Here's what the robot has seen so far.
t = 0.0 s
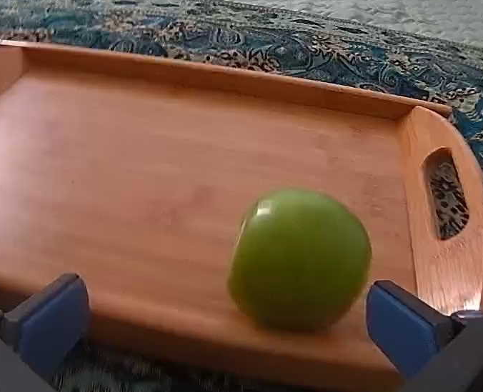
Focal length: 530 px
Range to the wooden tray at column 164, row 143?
0.337m

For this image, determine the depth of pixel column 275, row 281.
0.193m

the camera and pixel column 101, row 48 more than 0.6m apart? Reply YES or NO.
NO

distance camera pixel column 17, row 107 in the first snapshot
0.364m

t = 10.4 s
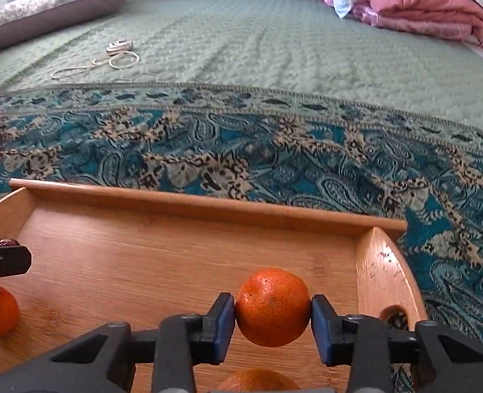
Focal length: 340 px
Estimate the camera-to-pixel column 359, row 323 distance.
0.092m

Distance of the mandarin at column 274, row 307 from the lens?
0.126m

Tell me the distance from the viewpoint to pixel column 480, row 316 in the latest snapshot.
0.203m

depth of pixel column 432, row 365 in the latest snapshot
0.061m

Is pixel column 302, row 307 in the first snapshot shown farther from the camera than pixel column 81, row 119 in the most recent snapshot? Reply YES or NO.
NO

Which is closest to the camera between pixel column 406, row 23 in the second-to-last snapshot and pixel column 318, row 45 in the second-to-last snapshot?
Pixel column 318, row 45 in the second-to-last snapshot

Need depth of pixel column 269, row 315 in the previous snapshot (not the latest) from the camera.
0.198m

